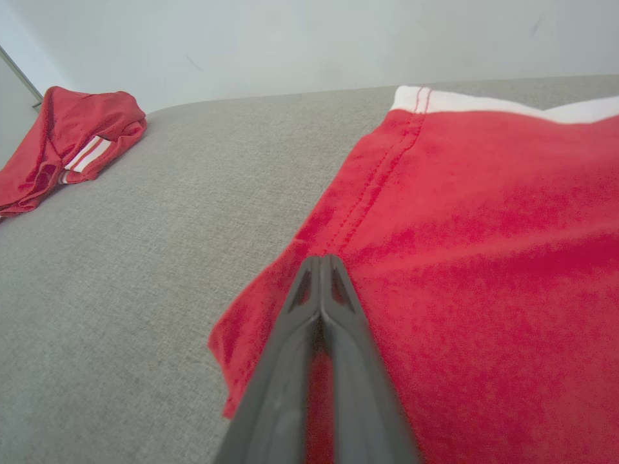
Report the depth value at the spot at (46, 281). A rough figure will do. That's 9 inches.
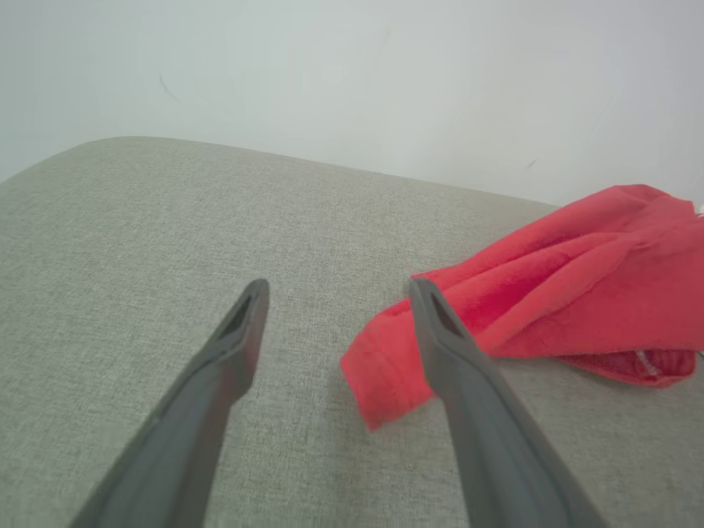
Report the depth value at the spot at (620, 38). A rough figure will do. That's 19 inches.
